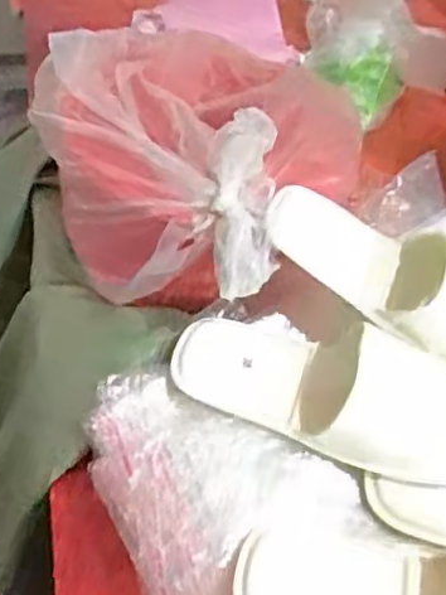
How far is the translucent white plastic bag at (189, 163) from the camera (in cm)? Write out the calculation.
Opposite edges: (30, 121), (359, 121)
True size ≈ 30.6 cm
Apparent size = 359 - 30 = 329 px
Focal length ≈ 740 px
Depth = focal length * true size / apparent size = 740 * 30.6 / 329 = 68.8 cm
